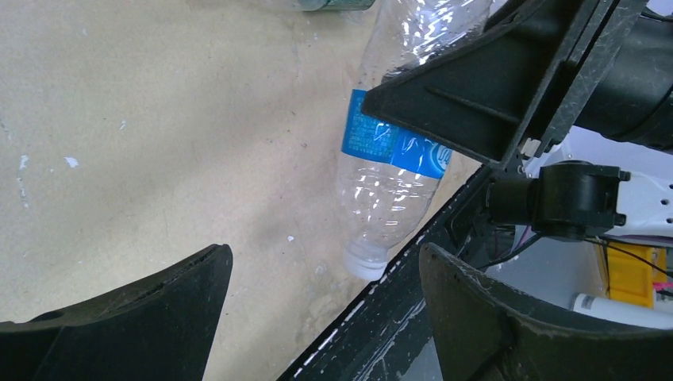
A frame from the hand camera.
Looking at this photo, what's the depth of the spot at pixel <274, 268>? [centimeters] Round it.

30 centimetres.

Find the depth of the spot at pixel <111, 271>. [centimeters] Round it.

22 centimetres.

Tell me the distance from the viewpoint to the spot at pixel <135, 329>. [centimeters] Round it.

8 centimetres.

Tell me the distance from the camera to the spot at pixel <582, 275>. [centimeters] Round it.

72 centimetres.

